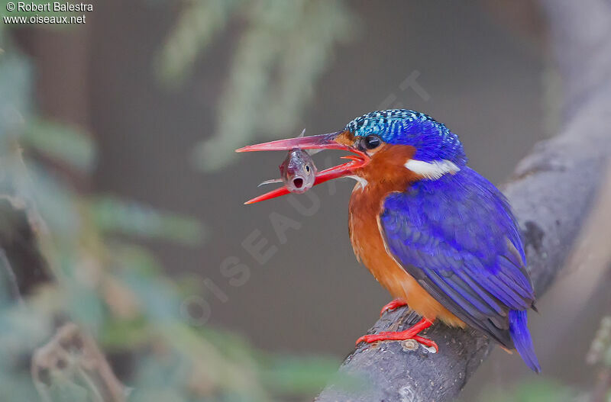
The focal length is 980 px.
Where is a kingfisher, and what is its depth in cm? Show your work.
Pixel: (429, 228)
Opposite edges: (344, 127), (539, 370)
Apparent size = √((539 - 344)² + (370 - 127)²) = 312 px
Real size ≈ 9.3 cm
Depth = focal length · real size / apparent size = 980 · 9.3 / 312 = 29.2 cm
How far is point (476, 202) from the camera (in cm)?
29.3
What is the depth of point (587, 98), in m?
0.39
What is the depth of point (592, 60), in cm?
39.5
